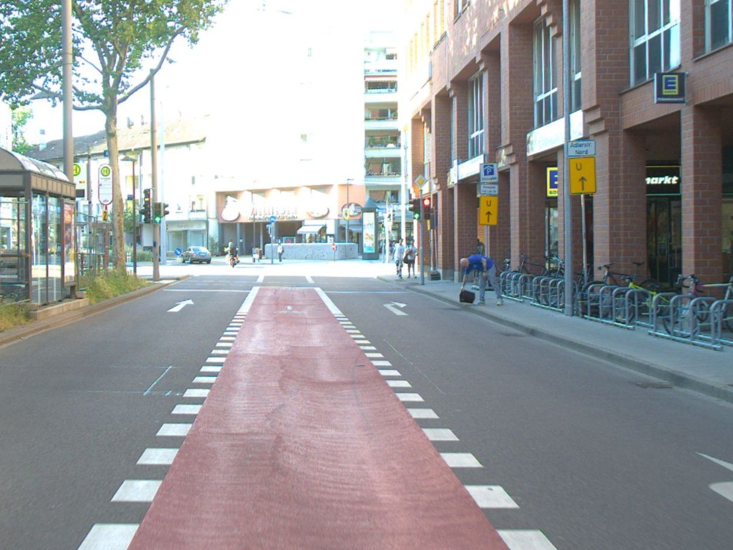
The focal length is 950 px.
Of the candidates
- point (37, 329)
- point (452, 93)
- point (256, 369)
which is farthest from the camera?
point (452, 93)

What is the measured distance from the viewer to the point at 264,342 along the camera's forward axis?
14937mm

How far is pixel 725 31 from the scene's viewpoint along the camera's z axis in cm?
1607

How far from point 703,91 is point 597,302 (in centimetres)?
439

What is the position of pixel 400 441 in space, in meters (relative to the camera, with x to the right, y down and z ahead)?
(0.27, 1.28, 7.69)

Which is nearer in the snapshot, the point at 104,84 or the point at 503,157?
the point at 503,157

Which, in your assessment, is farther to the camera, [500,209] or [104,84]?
[104,84]

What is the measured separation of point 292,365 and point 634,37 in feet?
38.2

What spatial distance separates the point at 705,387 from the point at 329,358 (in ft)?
16.1

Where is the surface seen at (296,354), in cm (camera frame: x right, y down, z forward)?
(-100, 108, 1356)

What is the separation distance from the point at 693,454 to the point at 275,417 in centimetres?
348

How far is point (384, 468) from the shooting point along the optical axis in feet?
21.8

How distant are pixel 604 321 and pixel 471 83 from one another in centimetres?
2000

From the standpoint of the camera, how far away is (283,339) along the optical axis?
15.6m

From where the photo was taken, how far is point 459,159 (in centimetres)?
3593

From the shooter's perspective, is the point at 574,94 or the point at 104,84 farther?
the point at 104,84

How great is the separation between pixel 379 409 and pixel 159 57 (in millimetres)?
27784

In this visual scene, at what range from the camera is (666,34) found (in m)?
18.6

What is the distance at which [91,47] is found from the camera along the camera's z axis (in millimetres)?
37397

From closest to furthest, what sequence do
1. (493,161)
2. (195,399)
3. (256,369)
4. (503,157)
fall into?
(195,399)
(256,369)
(503,157)
(493,161)

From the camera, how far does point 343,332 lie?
17215mm

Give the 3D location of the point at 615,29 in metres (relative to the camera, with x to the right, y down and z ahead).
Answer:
(5.14, -4.87, 19.93)

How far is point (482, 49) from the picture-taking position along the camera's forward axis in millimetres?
30914
